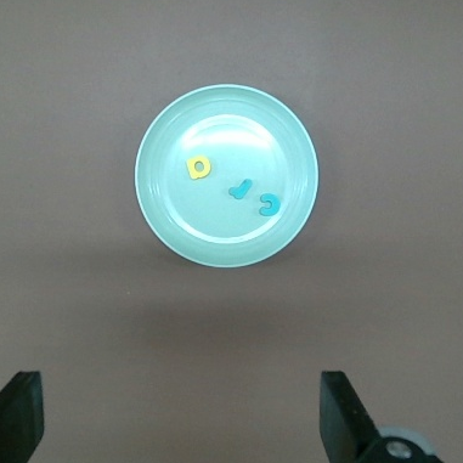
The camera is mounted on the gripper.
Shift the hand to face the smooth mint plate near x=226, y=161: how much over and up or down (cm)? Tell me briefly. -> Roughly 2.5 centimeters right and 7.7 centimeters up.
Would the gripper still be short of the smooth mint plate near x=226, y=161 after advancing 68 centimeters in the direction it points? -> no
